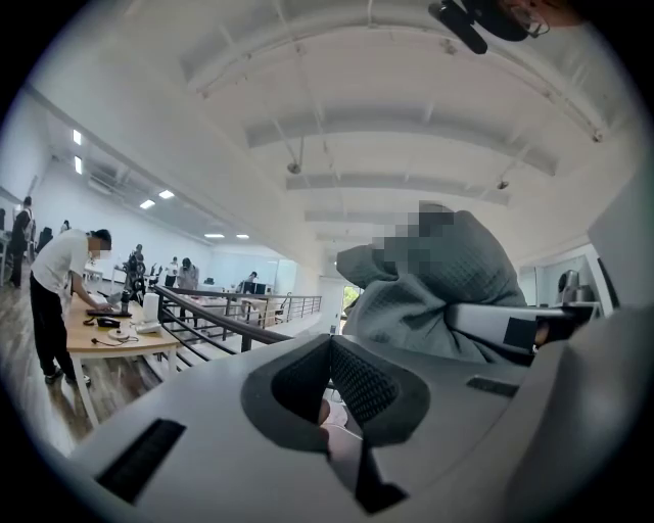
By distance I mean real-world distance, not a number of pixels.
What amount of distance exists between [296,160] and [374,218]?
3.15 m

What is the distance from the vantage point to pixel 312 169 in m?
2.96

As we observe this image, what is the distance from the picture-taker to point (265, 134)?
78.49 inches

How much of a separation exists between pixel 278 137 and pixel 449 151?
2849 mm

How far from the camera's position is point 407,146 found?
6.876 ft

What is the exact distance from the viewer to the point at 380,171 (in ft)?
9.27

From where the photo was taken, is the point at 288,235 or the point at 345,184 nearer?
the point at 345,184

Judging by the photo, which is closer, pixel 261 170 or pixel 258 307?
pixel 261 170

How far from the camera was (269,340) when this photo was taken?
2.768 ft

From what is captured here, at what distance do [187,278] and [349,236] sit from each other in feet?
16.18

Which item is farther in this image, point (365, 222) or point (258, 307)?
point (365, 222)

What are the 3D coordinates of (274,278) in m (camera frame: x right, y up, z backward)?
(-1.839, -0.643, -5.061)

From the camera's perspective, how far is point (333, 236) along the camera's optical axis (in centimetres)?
576.8

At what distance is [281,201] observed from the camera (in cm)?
357.0

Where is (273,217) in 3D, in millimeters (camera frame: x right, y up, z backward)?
(-1261, 974, -3354)

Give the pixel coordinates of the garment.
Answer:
(438, 290)

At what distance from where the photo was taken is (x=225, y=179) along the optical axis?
6.420 feet

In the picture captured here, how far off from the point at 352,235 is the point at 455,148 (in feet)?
13.33
